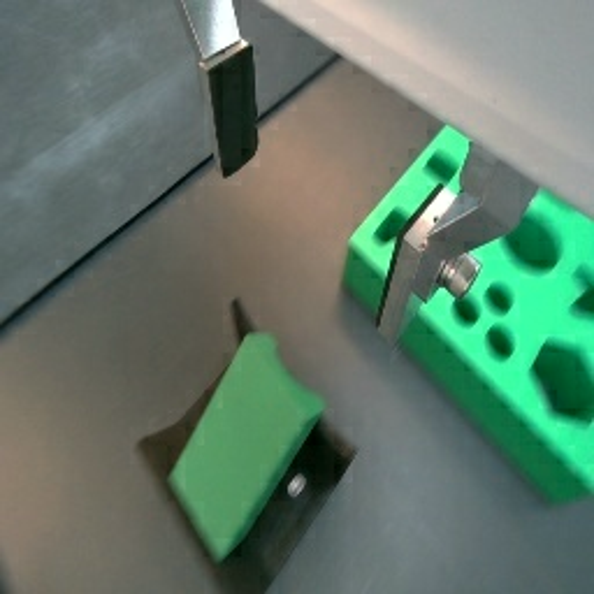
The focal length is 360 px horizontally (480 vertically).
Tell me how far into the scene the spot at (22,207) sits, measured from the camera. (Unit: millimeters) Leave out the unit. -> 337
I want to know how far the spot at (22,207) is from the spot at (367,551). (Unit: millimeters) Leave out the unit. -> 381
What's the range from the camera to the spot at (344,70) in millimeters? Leave out the unit. -> 494
Along the viewing direction, how far away is the spot at (126,179) in millimeters? Leave out the unit. -> 379
